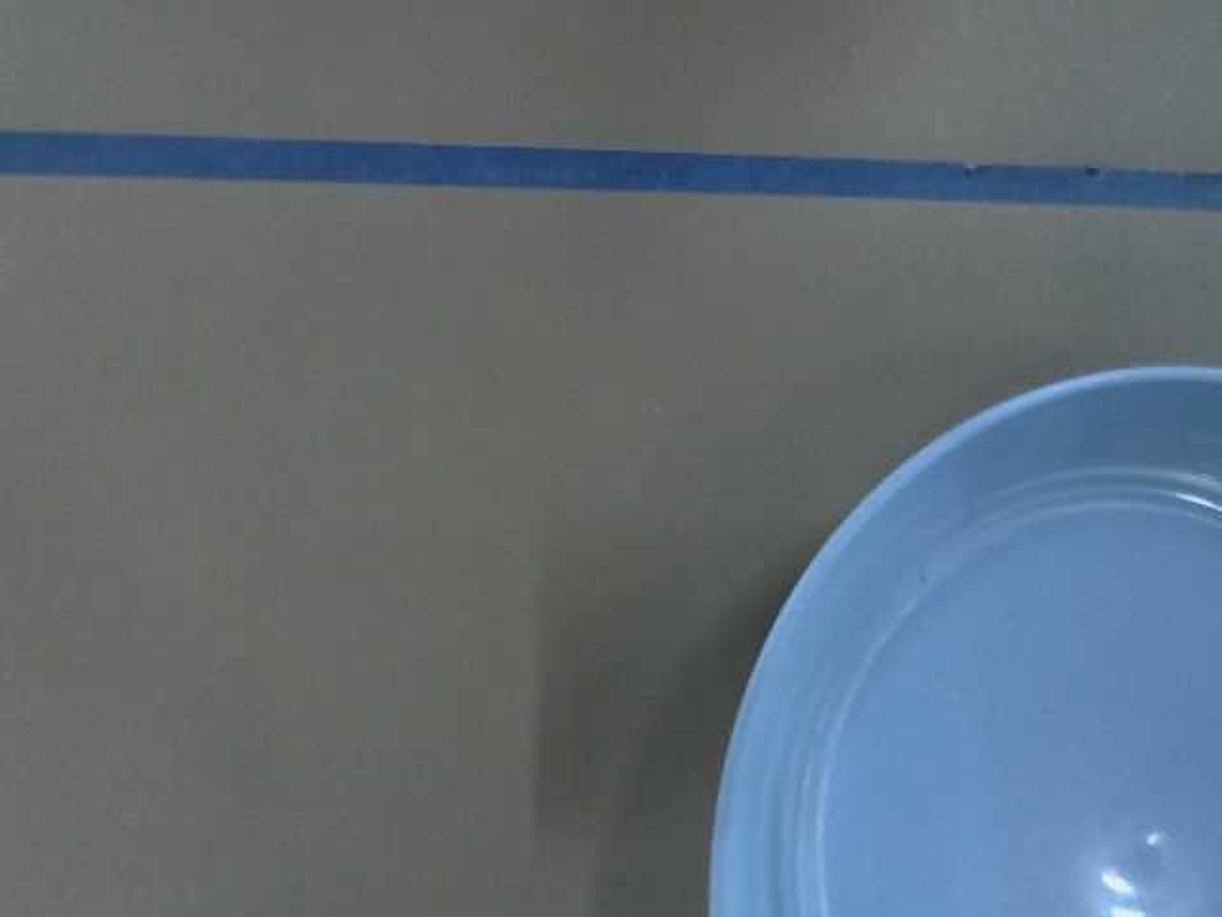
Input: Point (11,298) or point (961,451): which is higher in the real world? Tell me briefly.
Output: The one that's higher is point (961,451).
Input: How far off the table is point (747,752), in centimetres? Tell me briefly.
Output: Point (747,752) is 2 cm above the table.
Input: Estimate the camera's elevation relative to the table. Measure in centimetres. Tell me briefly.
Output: The camera is 19 cm above the table.
